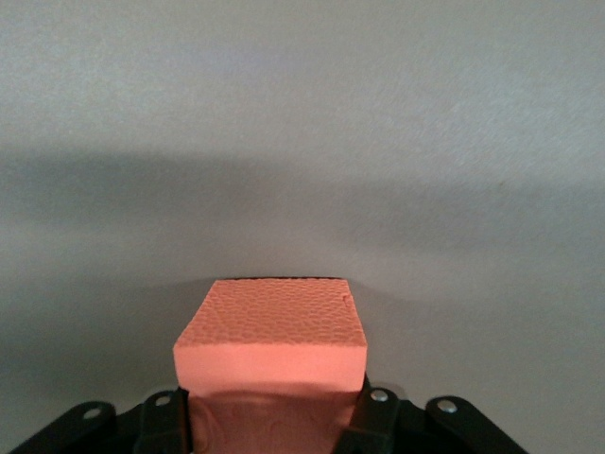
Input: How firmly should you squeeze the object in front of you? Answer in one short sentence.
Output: Use a light but steady grip, as it looks like foam that could dent.
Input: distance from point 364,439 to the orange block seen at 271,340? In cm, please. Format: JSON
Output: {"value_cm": 4.1}
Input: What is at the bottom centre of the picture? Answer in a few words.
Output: An orange, foam-like block
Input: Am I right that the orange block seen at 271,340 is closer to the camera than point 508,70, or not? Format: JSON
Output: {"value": true}
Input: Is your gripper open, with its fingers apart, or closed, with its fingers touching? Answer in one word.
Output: Open
